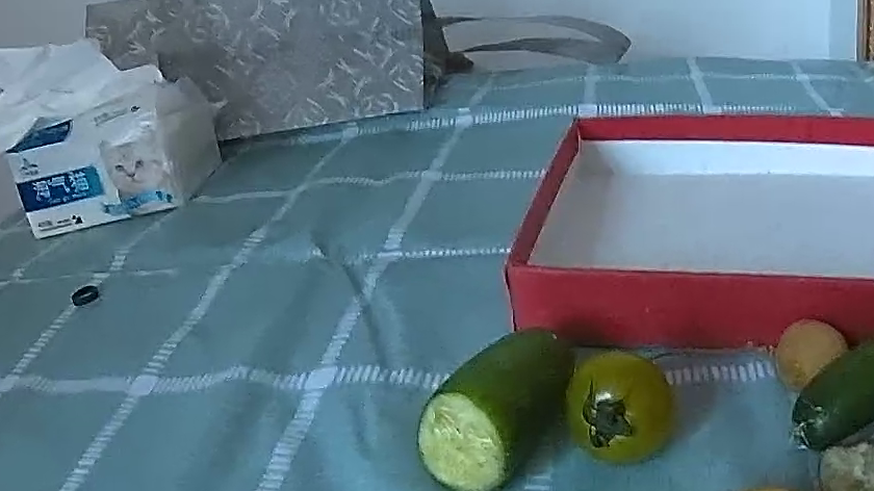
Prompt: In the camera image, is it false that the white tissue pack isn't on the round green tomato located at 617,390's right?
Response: No.

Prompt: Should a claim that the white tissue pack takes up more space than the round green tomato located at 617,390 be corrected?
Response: No.

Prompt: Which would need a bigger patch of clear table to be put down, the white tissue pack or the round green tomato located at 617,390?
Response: The white tissue pack.

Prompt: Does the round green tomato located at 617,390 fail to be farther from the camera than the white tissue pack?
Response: Yes.

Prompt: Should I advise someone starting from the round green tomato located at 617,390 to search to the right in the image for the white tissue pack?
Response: No.

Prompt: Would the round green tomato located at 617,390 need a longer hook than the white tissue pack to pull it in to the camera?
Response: No.

